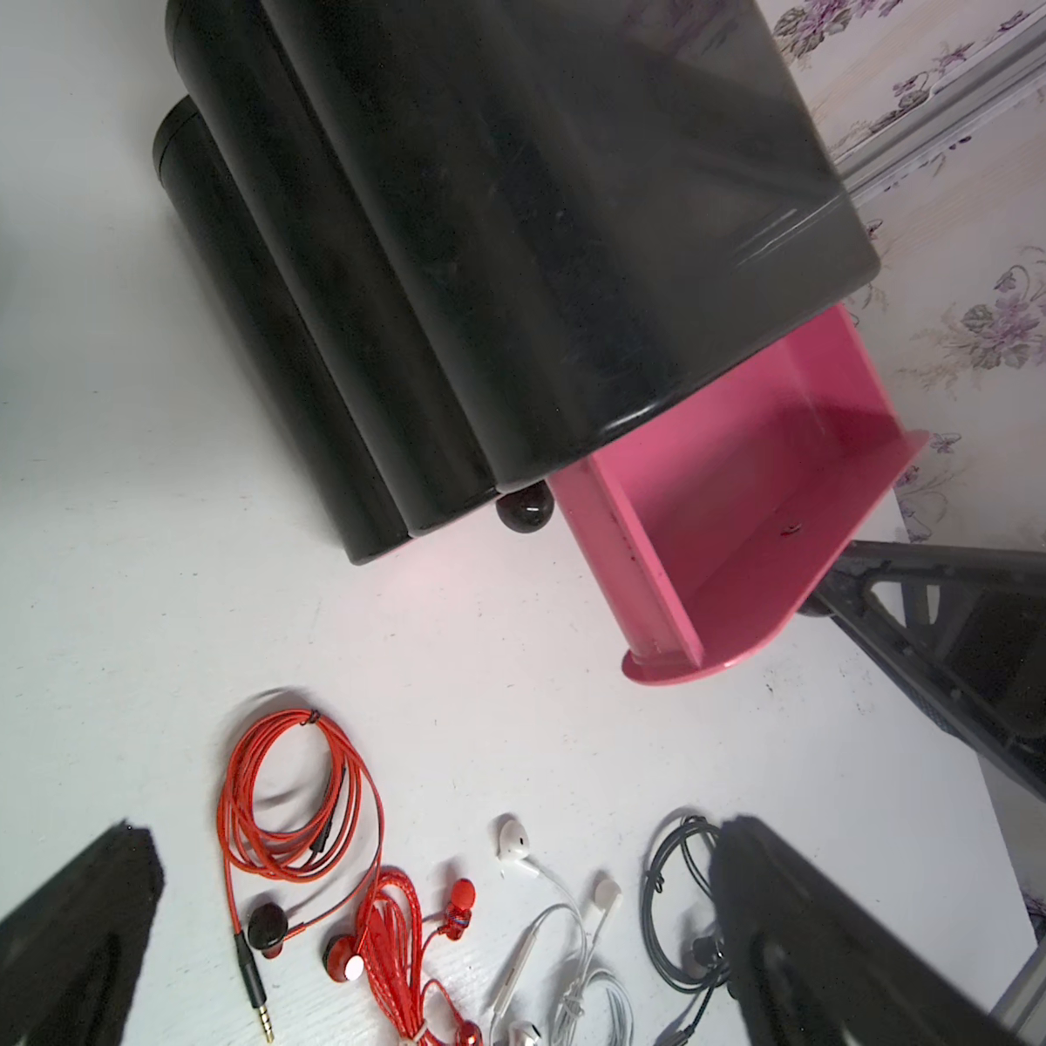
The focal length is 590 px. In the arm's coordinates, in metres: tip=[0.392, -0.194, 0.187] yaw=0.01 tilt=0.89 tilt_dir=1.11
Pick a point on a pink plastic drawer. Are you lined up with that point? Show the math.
Pink plastic drawer: pixel (712, 513)
Spot straight below the gripper: (231, 765)
Offset right in the image ≈ 0.145 m
Offset up in the image ≈ 0.087 m
Image right, in the arm's axes = (cos(yaw), sin(yaw)) = (cos(0.01), sin(0.01)) = (1.000, 0.010)
Image up, in the arm's axes = (-sin(yaw), cos(yaw)) = (-0.010, 1.000)
Move = offset right * image right + offset up * image up = 0.145 * (1.000, 0.010) + 0.087 * (-0.010, 1.000) = (0.144, 0.088) m
Goal = tip + move = (0.392, -0.194) + (0.144, 0.088) = (0.536, -0.106) m
Length of the move = sqrt(0.144^2 + 0.088^2) = 0.169 m
Lined up (within 0.02 m)? 0.169 >= 0.02, so no
